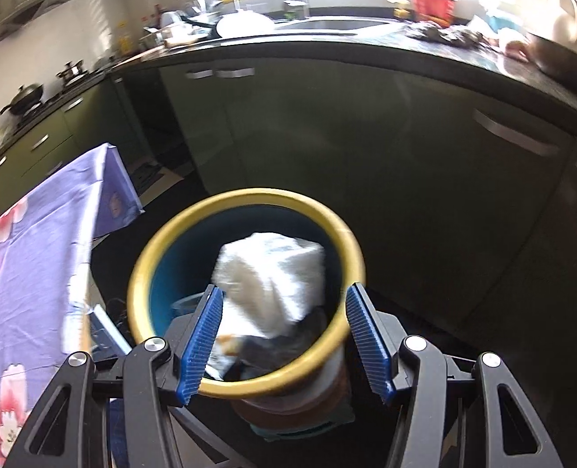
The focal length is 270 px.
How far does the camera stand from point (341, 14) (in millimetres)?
768

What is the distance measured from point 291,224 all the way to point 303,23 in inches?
32.35

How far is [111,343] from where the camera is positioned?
37.0 cm

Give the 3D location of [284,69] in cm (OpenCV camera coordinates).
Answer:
(-0.7, -33.9, 49.3)

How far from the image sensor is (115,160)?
1.405 feet

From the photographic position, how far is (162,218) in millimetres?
1353

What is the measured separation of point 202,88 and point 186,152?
505 millimetres

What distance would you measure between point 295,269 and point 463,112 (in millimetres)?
332

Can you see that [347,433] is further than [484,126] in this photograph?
Yes

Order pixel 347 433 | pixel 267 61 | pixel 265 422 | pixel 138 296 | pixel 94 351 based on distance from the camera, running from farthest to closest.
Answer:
pixel 347 433
pixel 267 61
pixel 265 422
pixel 94 351
pixel 138 296

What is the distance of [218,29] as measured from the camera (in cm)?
71.2

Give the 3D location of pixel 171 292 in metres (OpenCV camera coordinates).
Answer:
(-0.139, 0.071, 0.302)

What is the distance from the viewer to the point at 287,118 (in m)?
0.59

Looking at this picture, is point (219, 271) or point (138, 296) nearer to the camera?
point (138, 296)

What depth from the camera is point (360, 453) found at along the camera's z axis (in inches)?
22.44

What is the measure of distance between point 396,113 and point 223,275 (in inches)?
14.54

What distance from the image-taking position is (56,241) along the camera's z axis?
0.26 metres

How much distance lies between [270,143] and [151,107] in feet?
2.75

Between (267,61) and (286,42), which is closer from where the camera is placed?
(286,42)

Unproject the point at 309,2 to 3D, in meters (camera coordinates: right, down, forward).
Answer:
(0.092, -0.928, 0.803)

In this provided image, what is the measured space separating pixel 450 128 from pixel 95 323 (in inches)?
25.59

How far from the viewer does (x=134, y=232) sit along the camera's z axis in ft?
4.36

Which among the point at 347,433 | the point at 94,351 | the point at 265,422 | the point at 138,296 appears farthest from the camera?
the point at 347,433
